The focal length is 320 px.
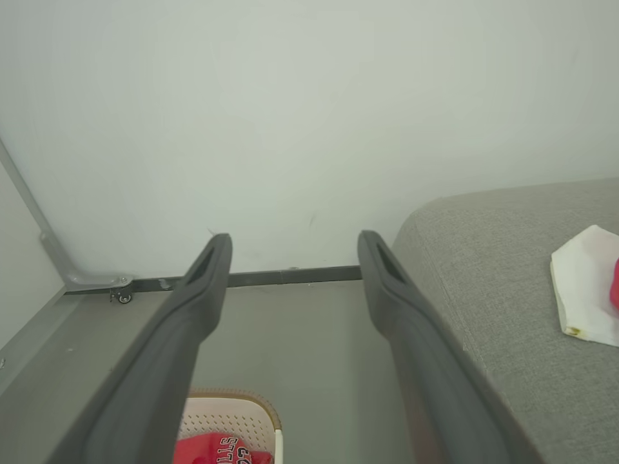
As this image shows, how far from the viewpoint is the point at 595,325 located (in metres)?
0.25

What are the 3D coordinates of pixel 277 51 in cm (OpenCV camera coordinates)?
(-6.2, -34.8, 63.7)

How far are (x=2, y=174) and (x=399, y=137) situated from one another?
991 mm

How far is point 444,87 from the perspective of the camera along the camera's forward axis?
652 mm

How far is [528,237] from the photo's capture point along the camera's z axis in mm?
355

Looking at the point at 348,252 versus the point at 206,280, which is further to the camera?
the point at 348,252

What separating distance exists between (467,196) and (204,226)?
2.047 ft

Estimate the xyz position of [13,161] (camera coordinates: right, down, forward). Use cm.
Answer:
(-79.2, -19.3, 78.5)

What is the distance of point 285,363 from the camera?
69.4 cm

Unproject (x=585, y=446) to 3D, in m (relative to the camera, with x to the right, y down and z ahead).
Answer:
(0.171, 0.133, 0.195)

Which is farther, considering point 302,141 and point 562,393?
point 302,141

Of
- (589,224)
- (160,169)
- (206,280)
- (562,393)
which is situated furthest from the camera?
(160,169)

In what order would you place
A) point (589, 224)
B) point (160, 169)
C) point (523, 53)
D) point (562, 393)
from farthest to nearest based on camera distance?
point (160, 169), point (523, 53), point (589, 224), point (562, 393)

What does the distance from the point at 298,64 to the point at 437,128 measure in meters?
0.31

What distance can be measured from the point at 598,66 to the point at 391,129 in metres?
0.37

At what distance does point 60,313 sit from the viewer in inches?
34.46

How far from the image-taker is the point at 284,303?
86.0 cm

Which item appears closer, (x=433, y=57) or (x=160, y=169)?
(x=433, y=57)

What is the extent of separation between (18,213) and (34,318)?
0.946 ft

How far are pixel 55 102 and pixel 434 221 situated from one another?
85.6cm

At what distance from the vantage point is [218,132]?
2.371 feet

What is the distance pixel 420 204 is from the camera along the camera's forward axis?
773 millimetres

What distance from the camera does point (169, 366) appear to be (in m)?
0.07
